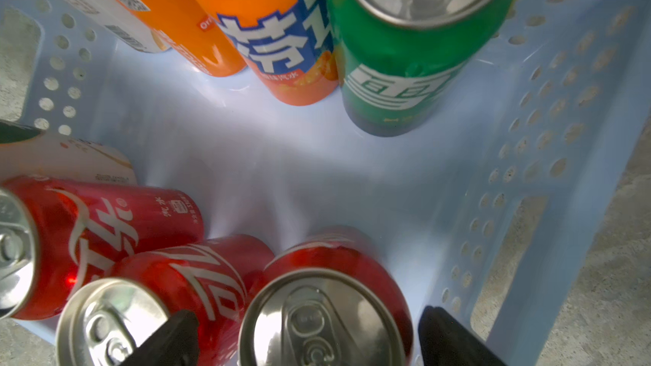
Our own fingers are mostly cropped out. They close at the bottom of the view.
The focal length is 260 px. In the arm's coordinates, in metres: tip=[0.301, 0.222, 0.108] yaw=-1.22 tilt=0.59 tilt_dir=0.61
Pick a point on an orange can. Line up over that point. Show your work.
Orange can: at (275, 23)
Spot straight below the gripper: (305, 361)
Error right in the image ≈ -0.014 m
Error up in the image ≈ 0.127 m
Image right, in the arm's axes = (cos(yaw), sin(yaw)) = (cos(-1.22), sin(-1.22)) = (0.344, -0.939)
Image up, in the arm's axes = (-sin(yaw), cos(yaw)) = (0.939, 0.344)
Move = error right · image right + error up · image up = -0.014 · (0.344, -0.939) + 0.127 · (0.939, 0.344) = (0.114, 0.057) m
Target = tip + move = (0.301, 0.222) + (0.114, 0.057) = (0.415, 0.279) m
Length of the move = √(0.114² + 0.057²) = 0.127 m
Lined up before the move (within 0.02 m)? 0.127 ≥ 0.02, so no
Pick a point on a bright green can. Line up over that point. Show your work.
Bright green can: at (409, 35)
Spot straight below the gripper: (305, 361)
Error right in the image ≈ 0.036 m
Error up in the image ≈ 0.105 m
Image right, in the arm's axes = (cos(yaw), sin(yaw)) = (cos(-1.22), sin(-1.22)) = (0.344, -0.939)
Image up, in the arm's axes = (-sin(yaw), cos(yaw)) = (0.939, 0.344)
Move = error right · image right + error up · image up = 0.036 · (0.344, -0.939) + 0.105 · (0.939, 0.344) = (0.111, 0.002) m
Target = tip + move = (0.301, 0.222) + (0.111, 0.002) = (0.412, 0.224) m
Length of the move = √(0.111² + 0.002²) = 0.111 m
Lined up before the move (within 0.02 m)? 0.111 ≥ 0.02, so no
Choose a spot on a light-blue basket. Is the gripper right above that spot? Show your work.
Light-blue basket: at (267, 168)
Spot straight below the gripper: (305, 361)
Error right in the image ≈ -0.047 m
Error up in the image ≈ 0.095 m
Image right, in the arm's axes = (cos(yaw), sin(yaw)) = (cos(-1.22), sin(-1.22)) = (0.344, -0.939)
Image up, in the arm's axes = (-sin(yaw), cos(yaw)) = (0.939, 0.344)
Move = error right · image right + error up · image up = -0.047 · (0.344, -0.939) + 0.095 · (0.939, 0.344) = (0.073, 0.077) m
Target = tip + move = (0.301, 0.222) + (0.073, 0.077) = (0.374, 0.299) m
Length of the move = √(0.073² + 0.077²) = 0.106 m
Lined up (within 0.02 m)? 0.106 ≥ 0.02, so no
